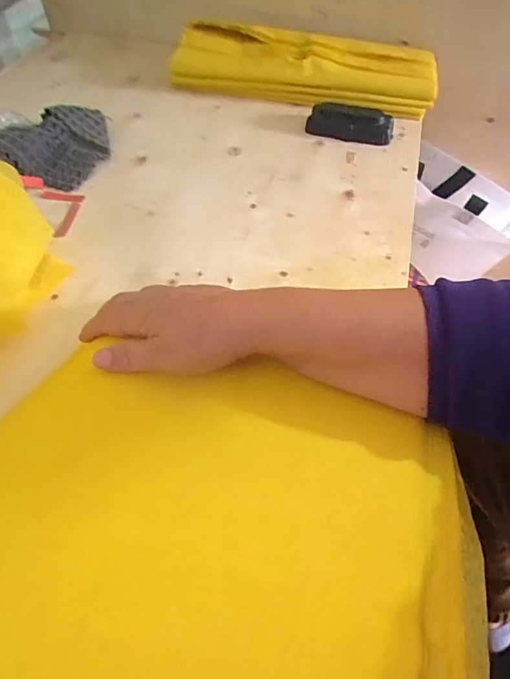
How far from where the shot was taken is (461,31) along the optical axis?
674 millimetres

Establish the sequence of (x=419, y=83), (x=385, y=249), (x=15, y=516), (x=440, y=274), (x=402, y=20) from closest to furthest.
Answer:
1. (x=15, y=516)
2. (x=385, y=249)
3. (x=419, y=83)
4. (x=402, y=20)
5. (x=440, y=274)

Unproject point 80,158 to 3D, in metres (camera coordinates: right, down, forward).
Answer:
(-0.206, -0.215, 0.555)

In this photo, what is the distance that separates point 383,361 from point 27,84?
71.9cm

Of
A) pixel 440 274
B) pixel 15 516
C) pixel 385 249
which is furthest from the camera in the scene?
pixel 440 274

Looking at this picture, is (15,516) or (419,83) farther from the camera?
(419,83)

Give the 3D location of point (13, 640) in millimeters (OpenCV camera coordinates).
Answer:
(-115, 145, 225)

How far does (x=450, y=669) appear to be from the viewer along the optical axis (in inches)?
8.12

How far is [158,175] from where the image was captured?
1.773ft

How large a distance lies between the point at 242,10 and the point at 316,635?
0.88 metres

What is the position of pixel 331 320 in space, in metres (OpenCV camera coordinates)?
(0.047, -0.011, 0.274)

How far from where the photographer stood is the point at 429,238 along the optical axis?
797 mm

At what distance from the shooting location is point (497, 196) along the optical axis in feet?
2.56

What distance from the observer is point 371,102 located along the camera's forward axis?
24.00 inches

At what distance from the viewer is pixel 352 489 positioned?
26.0cm

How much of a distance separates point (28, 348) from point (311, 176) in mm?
351

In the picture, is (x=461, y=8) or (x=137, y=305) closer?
(x=137, y=305)

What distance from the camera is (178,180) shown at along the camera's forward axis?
0.53 meters

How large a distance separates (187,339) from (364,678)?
206 millimetres

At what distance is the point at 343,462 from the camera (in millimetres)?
271

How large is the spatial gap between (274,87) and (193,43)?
0.515 feet

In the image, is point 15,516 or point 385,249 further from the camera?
point 385,249

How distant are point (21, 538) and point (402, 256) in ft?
1.26
